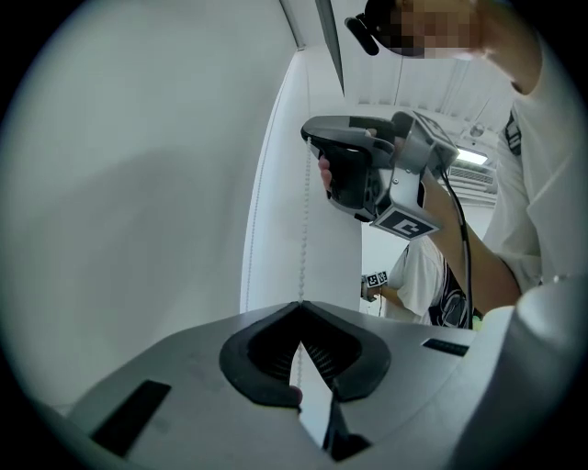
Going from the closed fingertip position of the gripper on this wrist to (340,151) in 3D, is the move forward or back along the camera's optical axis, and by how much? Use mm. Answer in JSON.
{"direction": "forward", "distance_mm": 42}

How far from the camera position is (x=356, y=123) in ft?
0.396

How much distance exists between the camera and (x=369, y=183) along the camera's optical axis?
0.140 meters

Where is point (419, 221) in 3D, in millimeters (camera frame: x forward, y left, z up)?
(102, -113, 12)

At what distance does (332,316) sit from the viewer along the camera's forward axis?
0.075 meters

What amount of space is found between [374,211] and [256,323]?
0.152 metres

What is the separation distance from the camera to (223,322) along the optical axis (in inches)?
2.67

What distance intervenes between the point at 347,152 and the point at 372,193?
0.060 meters

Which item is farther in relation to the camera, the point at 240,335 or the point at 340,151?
the point at 340,151

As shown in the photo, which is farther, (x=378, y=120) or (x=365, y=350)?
(x=378, y=120)

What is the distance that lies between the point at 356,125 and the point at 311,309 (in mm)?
182

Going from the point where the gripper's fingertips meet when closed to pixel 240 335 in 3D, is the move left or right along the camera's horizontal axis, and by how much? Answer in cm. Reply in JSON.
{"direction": "left", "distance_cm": 3.5}

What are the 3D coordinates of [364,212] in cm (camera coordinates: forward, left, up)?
(15.3, -8.1, 2.6)

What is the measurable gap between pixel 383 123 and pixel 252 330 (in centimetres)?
21.6

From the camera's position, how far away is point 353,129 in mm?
121

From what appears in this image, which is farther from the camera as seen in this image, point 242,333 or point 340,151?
point 340,151

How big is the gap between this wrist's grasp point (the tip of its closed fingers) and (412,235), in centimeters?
13.3

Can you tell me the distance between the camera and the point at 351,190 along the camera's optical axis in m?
0.154

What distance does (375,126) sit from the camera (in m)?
0.115

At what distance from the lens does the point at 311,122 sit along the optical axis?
0.143 m

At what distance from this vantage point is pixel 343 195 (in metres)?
0.160

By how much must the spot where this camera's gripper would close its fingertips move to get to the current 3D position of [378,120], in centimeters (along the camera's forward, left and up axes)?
(0.4, -8.4, 18.0)

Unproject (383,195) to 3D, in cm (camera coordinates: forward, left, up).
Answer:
(11.3, -8.1, 3.5)

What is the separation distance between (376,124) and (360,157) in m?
0.042

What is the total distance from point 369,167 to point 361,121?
5.3 centimetres
